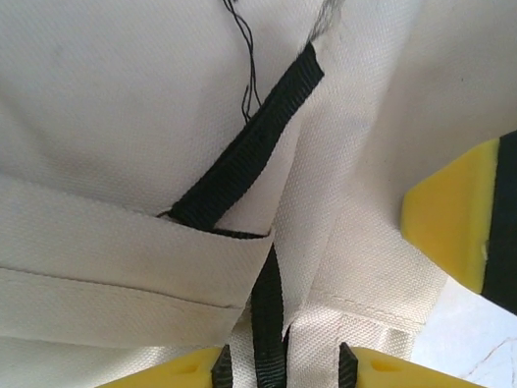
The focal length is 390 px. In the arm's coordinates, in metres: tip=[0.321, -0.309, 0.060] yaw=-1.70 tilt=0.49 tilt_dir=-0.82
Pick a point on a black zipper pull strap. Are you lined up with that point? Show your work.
Black zipper pull strap: at (269, 312)
Spot straight below the gripper: (258, 326)
Error right in the picture ≈ 0.003 m
Error up in the picture ≈ 0.004 m
Picture right, in the arm's axes = (cos(yaw), sin(yaw)) = (cos(-1.70), sin(-1.70)) = (-0.129, -0.992)
Picture up, in the arm's axes = (-sin(yaw), cos(yaw)) = (0.992, -0.129)
Move = error right * picture right + error up * picture up = 0.003 * (-0.129, -0.992) + 0.004 * (0.992, -0.129) = (0.004, -0.003) m
Target = tip + move = (0.321, -0.309) + (0.004, -0.003) = (0.325, -0.312) m
Distance to move = sqrt(0.004^2 + (-0.003)^2) = 0.005 m
Lined up (within 0.02 m)? 0.005 < 0.02, so yes
